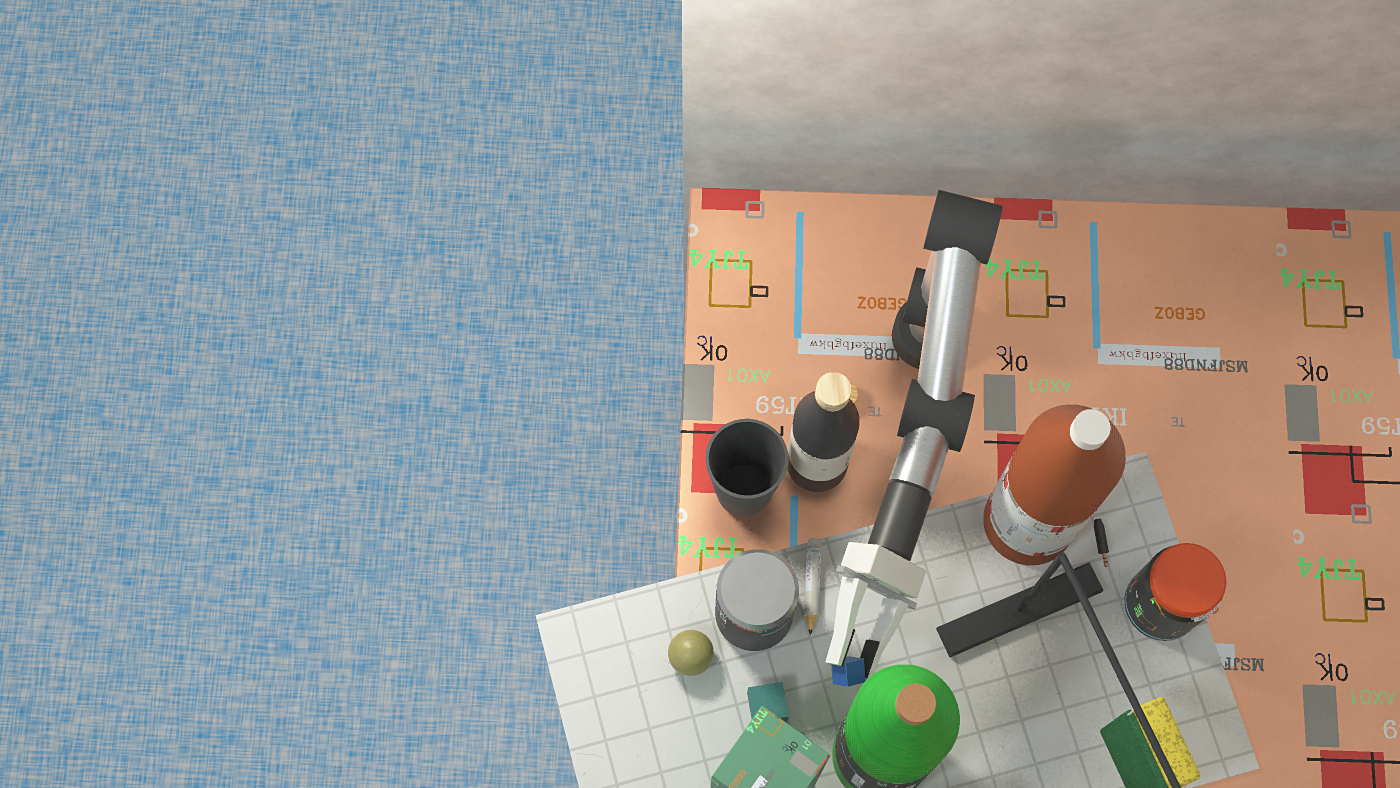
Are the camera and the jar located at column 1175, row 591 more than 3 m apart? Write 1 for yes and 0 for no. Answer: 0
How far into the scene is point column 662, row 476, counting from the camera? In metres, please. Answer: 2.77 m.
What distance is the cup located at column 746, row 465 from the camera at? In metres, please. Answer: 1.91 m.
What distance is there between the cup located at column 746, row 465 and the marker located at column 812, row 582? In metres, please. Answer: 0.13 m.
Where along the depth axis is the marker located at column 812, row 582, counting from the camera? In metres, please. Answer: 1.86 m.
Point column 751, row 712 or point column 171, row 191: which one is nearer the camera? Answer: Point column 751, row 712.
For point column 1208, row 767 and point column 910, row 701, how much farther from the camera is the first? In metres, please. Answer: 0.29 m.
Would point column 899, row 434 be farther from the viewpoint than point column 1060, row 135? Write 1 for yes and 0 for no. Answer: 0
